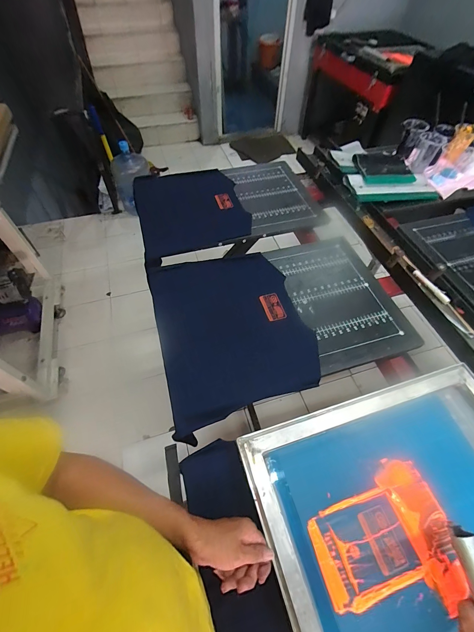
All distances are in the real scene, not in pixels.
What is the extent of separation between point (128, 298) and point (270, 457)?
1.420 m

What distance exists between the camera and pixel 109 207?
205.8 cm

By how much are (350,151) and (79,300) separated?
5.101 feet

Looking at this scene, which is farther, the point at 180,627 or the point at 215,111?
the point at 215,111

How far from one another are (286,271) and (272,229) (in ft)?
0.607

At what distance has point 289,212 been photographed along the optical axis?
915 millimetres

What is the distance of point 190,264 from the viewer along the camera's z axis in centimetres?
78.3

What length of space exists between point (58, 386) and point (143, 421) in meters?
0.425

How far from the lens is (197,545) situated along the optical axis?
1.253 ft

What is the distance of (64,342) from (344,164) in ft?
5.151

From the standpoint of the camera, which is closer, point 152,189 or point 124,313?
point 152,189

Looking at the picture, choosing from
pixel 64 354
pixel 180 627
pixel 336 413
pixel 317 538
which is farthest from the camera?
pixel 64 354

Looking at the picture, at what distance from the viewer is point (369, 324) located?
676mm

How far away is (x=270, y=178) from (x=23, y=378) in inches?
46.93

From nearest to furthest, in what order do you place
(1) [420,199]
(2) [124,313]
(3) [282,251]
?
(3) [282,251] → (1) [420,199] → (2) [124,313]

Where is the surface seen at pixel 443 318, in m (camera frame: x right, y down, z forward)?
(0.510, 0.005, 0.686)

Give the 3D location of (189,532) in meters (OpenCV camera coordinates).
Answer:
(-0.066, 0.300, 0.387)

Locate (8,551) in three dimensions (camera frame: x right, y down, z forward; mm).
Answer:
(-151, 155, 184)

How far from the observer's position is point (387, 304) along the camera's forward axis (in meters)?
0.715

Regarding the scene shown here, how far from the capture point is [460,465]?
1.671ft

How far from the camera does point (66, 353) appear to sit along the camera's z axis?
147.5 centimetres

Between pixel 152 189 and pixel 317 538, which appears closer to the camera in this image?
pixel 317 538

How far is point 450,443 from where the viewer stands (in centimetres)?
52.7
